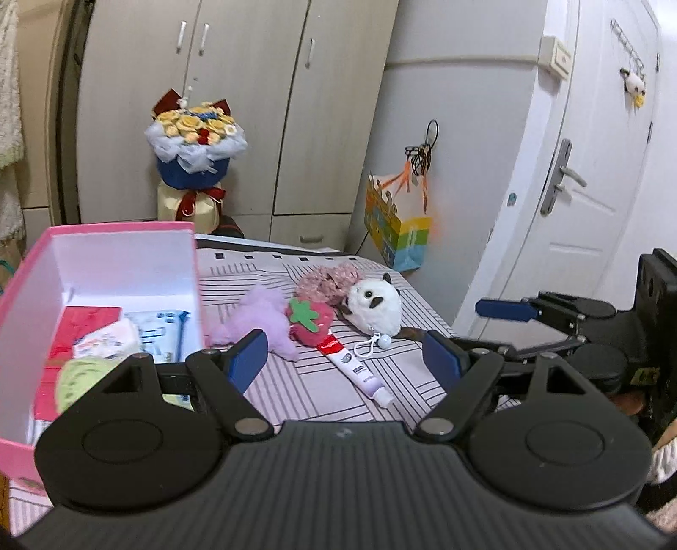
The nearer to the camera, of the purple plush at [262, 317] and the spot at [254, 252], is the purple plush at [262, 317].
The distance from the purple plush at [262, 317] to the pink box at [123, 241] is 201mm.
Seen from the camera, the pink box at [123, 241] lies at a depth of 319mm.
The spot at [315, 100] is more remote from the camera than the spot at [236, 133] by 267mm.
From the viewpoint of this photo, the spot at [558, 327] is 219mm away.
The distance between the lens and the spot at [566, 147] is 649mm.
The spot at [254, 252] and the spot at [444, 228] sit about 546mm from each other.
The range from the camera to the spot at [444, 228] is 866mm.
